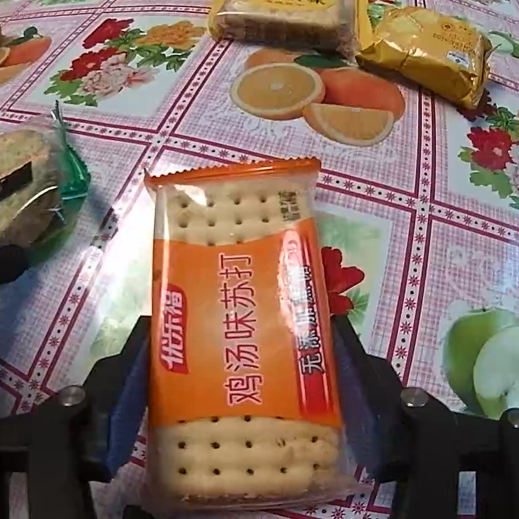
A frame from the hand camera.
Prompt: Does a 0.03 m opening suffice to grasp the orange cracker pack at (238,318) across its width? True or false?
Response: False

